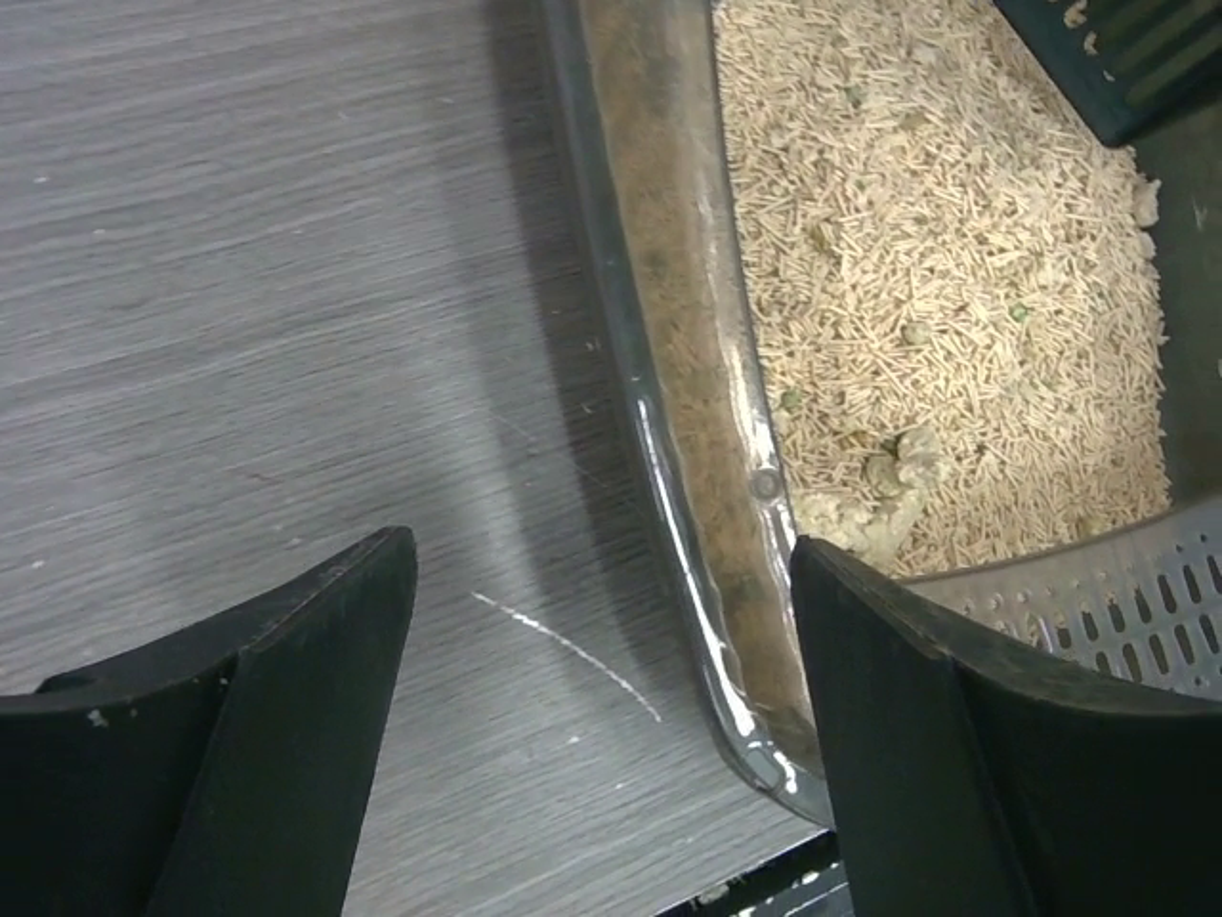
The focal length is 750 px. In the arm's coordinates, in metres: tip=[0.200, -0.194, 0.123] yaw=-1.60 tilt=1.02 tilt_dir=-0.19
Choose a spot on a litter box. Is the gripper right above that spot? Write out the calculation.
Litter box: pixel (1127, 602)
Where the gripper would land: (524, 547)
Gap right in the image: about 0.170 m
Gap up in the image: about -0.015 m
Image right, in the arm's axes = (cos(yaw), sin(yaw)) = (cos(-1.60), sin(-1.60)) = (-0.029, -1.000)
Image up, in the arm's axes = (-sin(yaw), cos(yaw)) = (1.000, -0.029)
Move = gap right * image right + gap up * image up = 0.170 * (-0.029, -1.000) + (-0.015) * (1.000, -0.029) = (-0.020, -0.170) m
Goal = tip + move = (0.200, -0.194) + (-0.020, -0.170) = (0.180, -0.364) m
Distance to move = sqrt((-0.020)^2 + (-0.170)^2) = 0.171 m
Lined up (within 0.02 m)? 0.171 >= 0.02, so no
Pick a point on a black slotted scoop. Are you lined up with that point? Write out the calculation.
Black slotted scoop: pixel (1131, 62)
Where the gripper would land: (524, 547)
Gap right in the image: about 0.227 m
Gap up in the image: about 0.191 m
Image right, in the arm's axes = (cos(yaw), sin(yaw)) = (cos(-1.60), sin(-1.60)) = (-0.029, -1.000)
Image up, in the arm's axes = (-sin(yaw), cos(yaw)) = (1.000, -0.029)
Move = gap right * image right + gap up * image up = 0.227 * (-0.029, -1.000) + 0.191 * (1.000, -0.029) = (0.184, -0.233) m
Goal = tip + move = (0.200, -0.194) + (0.184, -0.233) = (0.384, -0.427) m
Distance to move = sqrt(0.184^2 + (-0.233)^2) = 0.297 m
Lined up (within 0.02 m)? 0.297 >= 0.02, so no
